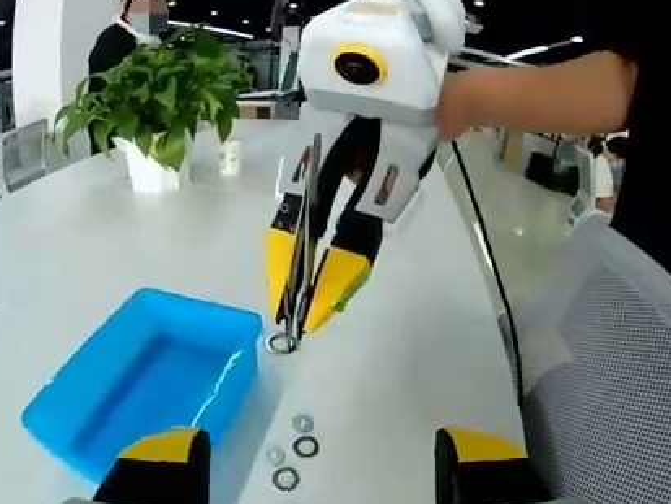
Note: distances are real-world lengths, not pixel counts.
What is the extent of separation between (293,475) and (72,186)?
2.897ft

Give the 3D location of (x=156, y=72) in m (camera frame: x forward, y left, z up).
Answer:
(0.499, 0.316, 0.333)

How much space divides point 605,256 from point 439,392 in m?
0.21

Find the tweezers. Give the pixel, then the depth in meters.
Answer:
(301, 252), 0.179 meters

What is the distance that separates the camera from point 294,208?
185 millimetres

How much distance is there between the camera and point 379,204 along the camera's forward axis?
0.18 metres

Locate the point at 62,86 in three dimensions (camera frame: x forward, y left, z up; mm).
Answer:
(1966, 2265, 1467)

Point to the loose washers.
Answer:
(299, 447)

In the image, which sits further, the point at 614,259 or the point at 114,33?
the point at 114,33

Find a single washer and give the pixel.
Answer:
(283, 343)

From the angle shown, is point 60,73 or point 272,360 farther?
point 60,73

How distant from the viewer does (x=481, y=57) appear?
15.971ft

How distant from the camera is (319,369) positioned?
27.9 cm

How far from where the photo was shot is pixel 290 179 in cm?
19.2

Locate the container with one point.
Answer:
(143, 376)

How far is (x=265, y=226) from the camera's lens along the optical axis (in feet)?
1.71

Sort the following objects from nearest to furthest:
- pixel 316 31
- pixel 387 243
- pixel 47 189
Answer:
1. pixel 316 31
2. pixel 387 243
3. pixel 47 189

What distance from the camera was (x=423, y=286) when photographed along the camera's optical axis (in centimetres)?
40.8

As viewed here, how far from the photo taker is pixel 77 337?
10.49 inches

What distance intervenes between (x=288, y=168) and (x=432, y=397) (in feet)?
0.69

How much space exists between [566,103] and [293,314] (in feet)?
0.96
